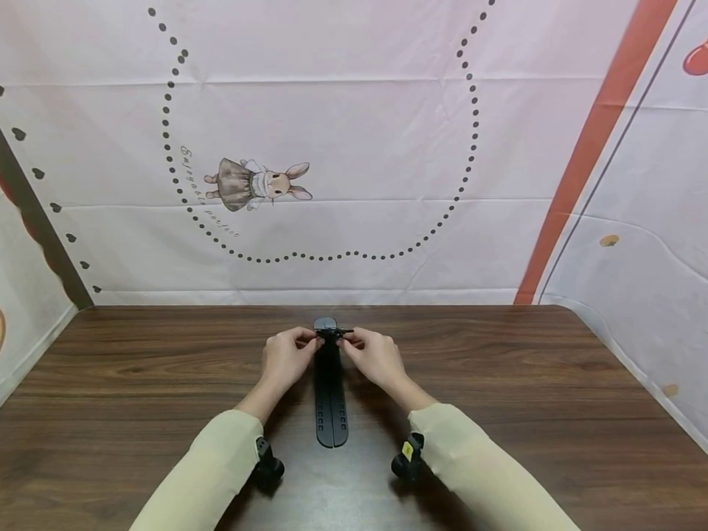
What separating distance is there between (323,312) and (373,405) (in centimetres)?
22.7

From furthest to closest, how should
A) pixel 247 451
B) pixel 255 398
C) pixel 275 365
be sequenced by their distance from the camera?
pixel 275 365 > pixel 255 398 > pixel 247 451

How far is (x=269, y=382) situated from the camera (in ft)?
1.442

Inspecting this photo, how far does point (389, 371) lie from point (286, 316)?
275 mm

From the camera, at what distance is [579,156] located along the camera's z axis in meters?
0.598

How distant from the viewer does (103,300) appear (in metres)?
0.650

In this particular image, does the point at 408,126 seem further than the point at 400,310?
No

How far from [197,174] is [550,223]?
24.31 inches

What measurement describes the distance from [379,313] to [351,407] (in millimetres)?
240

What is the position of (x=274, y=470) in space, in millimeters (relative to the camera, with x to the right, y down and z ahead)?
(-94, 267, 402)

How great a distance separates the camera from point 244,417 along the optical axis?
393 millimetres

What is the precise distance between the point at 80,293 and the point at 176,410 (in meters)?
0.351

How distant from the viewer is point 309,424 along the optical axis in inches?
19.49

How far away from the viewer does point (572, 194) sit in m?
0.631

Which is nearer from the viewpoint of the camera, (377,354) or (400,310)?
(377,354)

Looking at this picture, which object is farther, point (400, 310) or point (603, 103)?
point (400, 310)

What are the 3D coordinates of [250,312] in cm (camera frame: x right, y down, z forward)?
(-20.7, 10.5, 67.7)

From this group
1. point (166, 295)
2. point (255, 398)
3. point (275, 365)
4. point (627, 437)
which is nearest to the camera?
point (255, 398)

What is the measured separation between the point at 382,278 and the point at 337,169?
247 millimetres

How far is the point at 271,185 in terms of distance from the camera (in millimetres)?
571

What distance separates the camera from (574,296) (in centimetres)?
72.7

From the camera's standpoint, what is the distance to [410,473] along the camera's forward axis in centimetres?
40.8

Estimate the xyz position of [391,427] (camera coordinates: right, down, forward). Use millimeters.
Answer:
(52, 253, 500)
